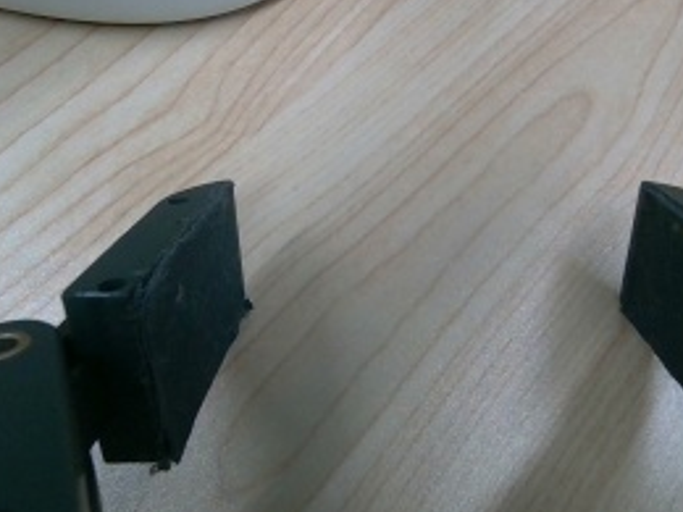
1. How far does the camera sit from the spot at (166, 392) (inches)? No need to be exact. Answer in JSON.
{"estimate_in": 3}
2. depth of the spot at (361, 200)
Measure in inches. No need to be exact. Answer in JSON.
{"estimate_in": 4}
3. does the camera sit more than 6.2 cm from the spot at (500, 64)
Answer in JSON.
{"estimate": true}
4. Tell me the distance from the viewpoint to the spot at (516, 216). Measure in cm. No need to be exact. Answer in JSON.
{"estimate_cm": 11}
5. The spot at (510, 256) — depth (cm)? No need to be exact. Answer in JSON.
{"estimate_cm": 11}
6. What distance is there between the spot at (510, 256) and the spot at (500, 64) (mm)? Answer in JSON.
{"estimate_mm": 47}
